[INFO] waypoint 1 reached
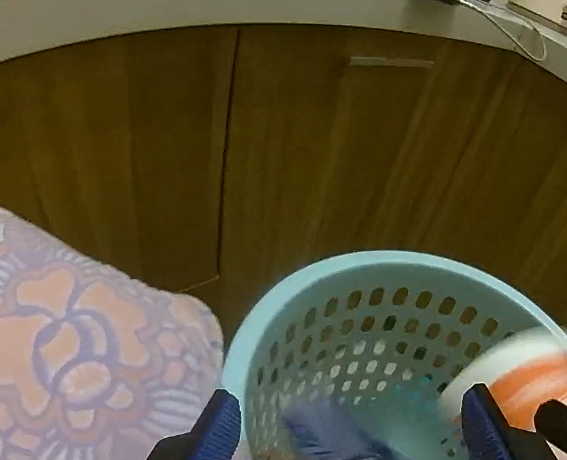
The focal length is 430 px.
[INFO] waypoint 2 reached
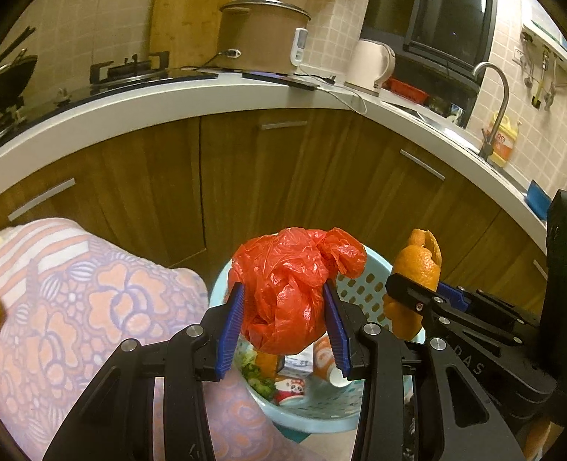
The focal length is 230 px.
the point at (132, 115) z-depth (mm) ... 234
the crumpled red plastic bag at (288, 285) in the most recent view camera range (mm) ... 103
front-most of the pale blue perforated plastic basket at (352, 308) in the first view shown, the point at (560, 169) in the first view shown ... pale blue perforated plastic basket at (352, 308) in the first view shown
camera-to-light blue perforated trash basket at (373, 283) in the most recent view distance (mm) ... 326
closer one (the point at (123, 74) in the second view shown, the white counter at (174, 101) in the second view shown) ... white counter at (174, 101) in the second view shown
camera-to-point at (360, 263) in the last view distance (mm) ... 122
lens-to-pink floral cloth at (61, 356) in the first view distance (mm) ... 159
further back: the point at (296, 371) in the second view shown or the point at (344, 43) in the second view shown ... point at (344, 43) in the second view shown
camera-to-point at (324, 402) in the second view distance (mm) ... 292
